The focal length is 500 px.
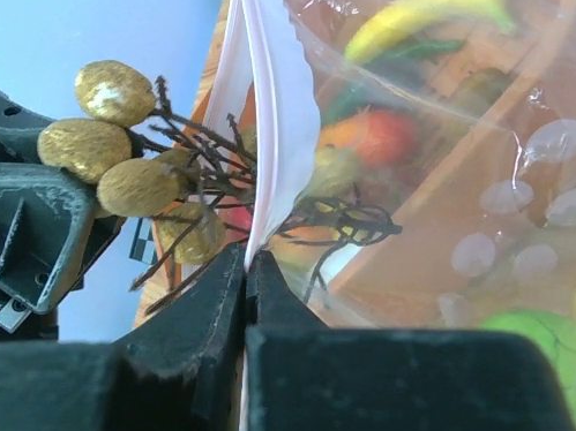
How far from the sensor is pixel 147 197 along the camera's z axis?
158 mm

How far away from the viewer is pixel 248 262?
129 millimetres

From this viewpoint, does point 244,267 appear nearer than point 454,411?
No

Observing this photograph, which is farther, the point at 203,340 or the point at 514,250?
the point at 514,250

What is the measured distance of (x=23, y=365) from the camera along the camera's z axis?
32 mm

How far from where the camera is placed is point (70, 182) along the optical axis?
0.522 ft

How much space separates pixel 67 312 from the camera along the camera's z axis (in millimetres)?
819

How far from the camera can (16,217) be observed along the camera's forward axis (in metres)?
0.18

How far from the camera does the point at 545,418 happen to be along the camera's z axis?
0.104 feet

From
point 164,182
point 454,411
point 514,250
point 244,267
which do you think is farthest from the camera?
point 514,250

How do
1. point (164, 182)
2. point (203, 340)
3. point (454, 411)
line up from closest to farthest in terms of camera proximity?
point (454, 411)
point (203, 340)
point (164, 182)

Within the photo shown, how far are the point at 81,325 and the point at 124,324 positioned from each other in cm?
7.3

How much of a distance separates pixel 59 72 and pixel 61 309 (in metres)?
0.39

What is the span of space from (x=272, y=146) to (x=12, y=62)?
0.77 m

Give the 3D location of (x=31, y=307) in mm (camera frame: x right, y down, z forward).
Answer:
(-98, 35, 187)

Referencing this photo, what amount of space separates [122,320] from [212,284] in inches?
32.80

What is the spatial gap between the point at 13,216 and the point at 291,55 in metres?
0.12

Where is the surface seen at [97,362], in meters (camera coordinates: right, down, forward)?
(-0.013, 0.010, 0.034)

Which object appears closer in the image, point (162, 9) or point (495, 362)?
point (495, 362)

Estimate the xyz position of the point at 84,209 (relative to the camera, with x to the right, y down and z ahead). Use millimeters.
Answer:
(-67, -2, 161)

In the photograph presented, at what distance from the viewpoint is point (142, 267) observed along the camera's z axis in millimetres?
885

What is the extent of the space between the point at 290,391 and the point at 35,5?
2.900 ft

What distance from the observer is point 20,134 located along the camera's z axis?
188 mm
